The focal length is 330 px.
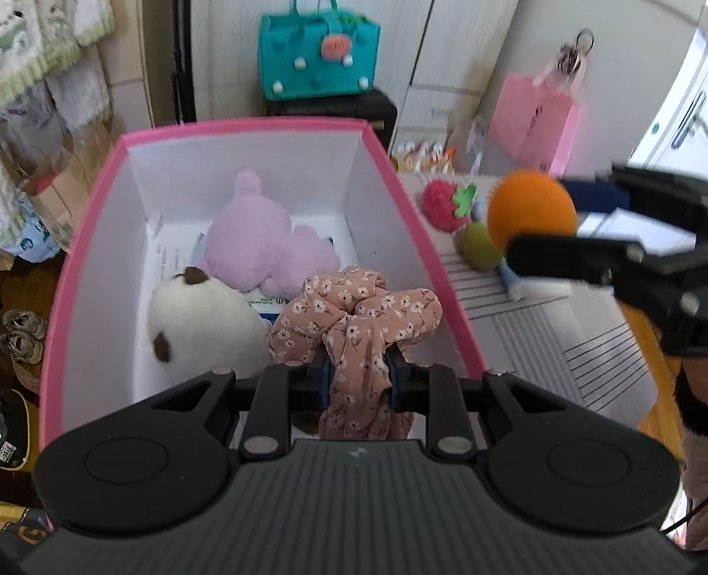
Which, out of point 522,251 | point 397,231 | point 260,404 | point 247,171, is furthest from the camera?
point 247,171

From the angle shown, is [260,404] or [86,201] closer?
[260,404]

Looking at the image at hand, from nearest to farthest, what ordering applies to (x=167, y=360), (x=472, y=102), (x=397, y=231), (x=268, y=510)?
1. (x=268, y=510)
2. (x=167, y=360)
3. (x=397, y=231)
4. (x=472, y=102)

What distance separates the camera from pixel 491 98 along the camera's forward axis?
3.507 ft

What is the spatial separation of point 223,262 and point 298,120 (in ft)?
0.405

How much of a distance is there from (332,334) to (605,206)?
0.146 m

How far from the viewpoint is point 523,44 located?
2.785 feet

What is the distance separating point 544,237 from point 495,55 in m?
1.255

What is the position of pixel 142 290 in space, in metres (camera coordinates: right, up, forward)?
(-0.180, -0.015, 0.237)

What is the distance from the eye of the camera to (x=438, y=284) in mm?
176

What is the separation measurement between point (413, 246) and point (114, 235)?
207 millimetres

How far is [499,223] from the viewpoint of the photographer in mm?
120

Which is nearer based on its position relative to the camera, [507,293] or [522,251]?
[522,251]

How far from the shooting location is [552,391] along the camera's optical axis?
25.9cm

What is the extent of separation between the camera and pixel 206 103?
32.16 inches

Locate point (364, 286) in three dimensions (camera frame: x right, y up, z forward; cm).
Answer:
(0.4, -0.7, 16.2)

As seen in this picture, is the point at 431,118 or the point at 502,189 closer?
the point at 502,189

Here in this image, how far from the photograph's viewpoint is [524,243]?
0.352 ft

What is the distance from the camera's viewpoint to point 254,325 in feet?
0.638

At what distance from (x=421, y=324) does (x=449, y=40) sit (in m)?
1.122

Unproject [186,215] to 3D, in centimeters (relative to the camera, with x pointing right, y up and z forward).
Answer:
(-15.8, 5.4, 27.7)

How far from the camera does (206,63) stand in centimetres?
71.5

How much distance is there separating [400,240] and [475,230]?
0.141 m
